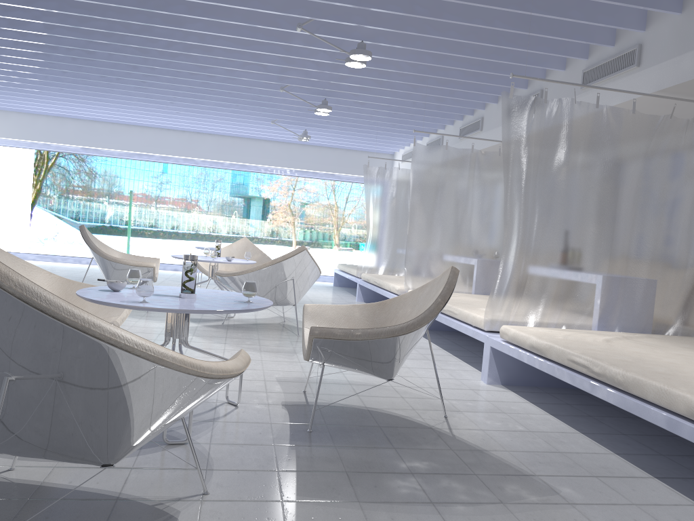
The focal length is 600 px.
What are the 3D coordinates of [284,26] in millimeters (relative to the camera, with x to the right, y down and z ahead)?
(-498, -1853, 4770)

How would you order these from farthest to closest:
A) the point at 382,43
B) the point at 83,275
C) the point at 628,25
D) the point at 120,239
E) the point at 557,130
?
the point at 120,239 > the point at 83,275 > the point at 382,43 > the point at 628,25 > the point at 557,130

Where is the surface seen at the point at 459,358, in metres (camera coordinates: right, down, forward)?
(0.87, 0.76, 4.64)

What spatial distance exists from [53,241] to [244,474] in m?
11.2

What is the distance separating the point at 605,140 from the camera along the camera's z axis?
12.9ft

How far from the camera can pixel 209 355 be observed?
2746 millimetres

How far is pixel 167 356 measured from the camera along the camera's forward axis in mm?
1426

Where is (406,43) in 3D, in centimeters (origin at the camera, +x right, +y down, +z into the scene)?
(49, -179, 494)

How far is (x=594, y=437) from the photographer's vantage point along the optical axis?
2.90 meters

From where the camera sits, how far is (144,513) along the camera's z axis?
5.77 feet

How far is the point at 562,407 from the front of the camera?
3.42m

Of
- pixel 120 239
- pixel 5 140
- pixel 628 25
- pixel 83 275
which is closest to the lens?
pixel 628 25

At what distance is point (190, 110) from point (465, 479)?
7.64 m

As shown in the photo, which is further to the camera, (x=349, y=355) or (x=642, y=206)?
(x=642, y=206)

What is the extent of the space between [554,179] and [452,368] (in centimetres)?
146

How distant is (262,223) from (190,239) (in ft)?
4.93

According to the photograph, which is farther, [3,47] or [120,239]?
[120,239]

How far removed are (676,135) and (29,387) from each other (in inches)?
162

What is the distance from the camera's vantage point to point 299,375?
3632mm

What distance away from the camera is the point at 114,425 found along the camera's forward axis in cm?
148

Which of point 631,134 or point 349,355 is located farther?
point 631,134

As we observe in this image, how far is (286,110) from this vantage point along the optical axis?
8255 mm

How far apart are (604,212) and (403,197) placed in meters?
4.46
